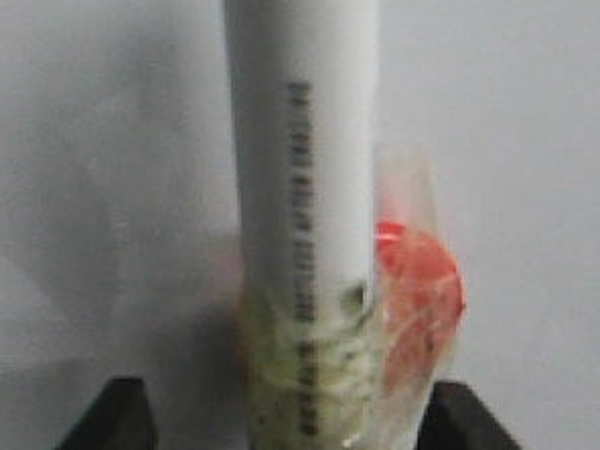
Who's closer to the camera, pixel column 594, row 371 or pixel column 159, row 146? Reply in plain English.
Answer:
Of pixel column 594, row 371 and pixel column 159, row 146, the camera is closer to pixel column 159, row 146.
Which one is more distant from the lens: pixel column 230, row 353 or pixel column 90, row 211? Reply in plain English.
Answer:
Of pixel column 230, row 353 and pixel column 90, row 211, the camera is farther from pixel column 230, row 353.
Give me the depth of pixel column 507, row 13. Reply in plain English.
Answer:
As far as I can tell, pixel column 507, row 13 is 0.123 m from the camera.
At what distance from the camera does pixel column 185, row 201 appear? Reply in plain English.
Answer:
The distance from the camera to pixel column 185, row 201 is 0.130 m.
